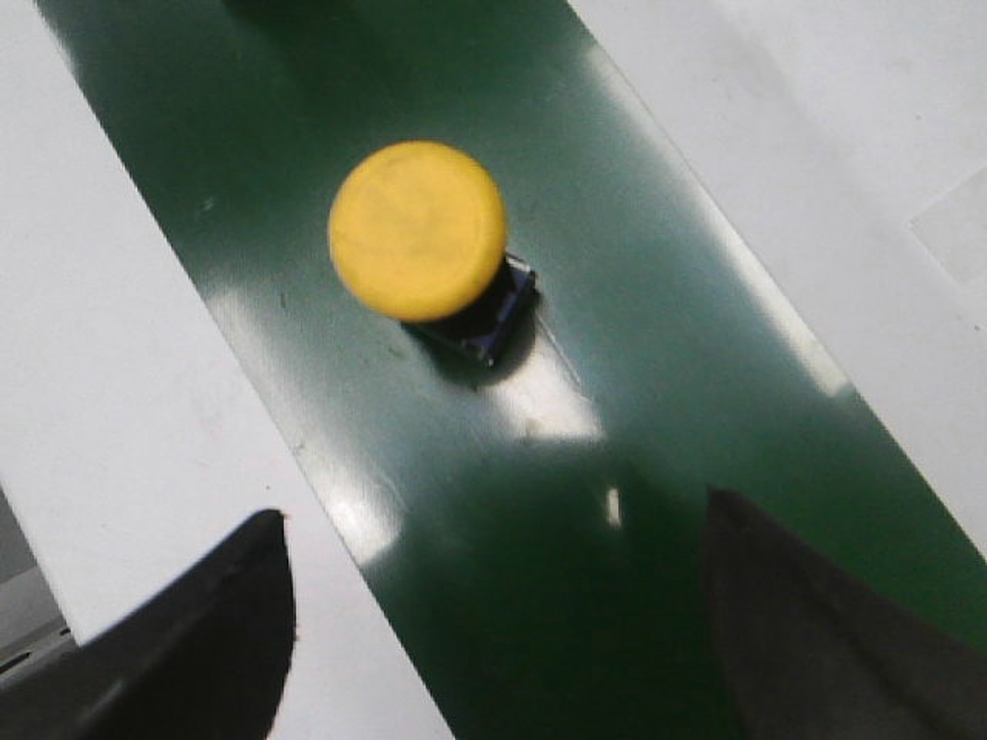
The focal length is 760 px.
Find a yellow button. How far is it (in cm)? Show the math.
Pixel: (417, 216)
Endpoints: (378, 311), (458, 151)
Span in pixels = √((458 - 378)² + (311 - 151)²) = 179 px
Real span ≈ 3.7 cm
Distance from the camera = focal length × real span / span in pixels = 760 × 3.7 / 179 = 15.7 cm
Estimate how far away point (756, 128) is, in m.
0.30
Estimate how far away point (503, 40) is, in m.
0.24
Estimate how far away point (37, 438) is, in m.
0.30
